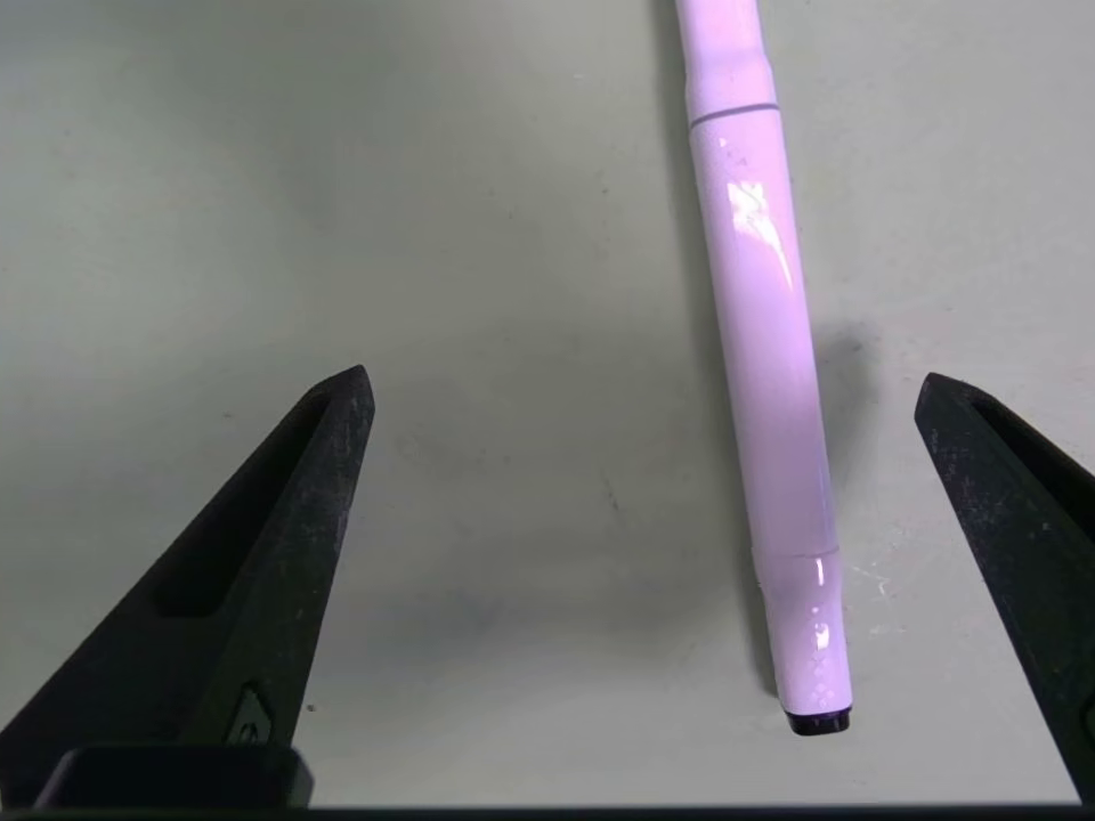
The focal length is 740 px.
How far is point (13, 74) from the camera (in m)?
0.144
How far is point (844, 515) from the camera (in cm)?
14.9
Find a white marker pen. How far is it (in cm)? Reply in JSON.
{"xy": [770, 375], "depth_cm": 13.5}
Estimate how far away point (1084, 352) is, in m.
0.144
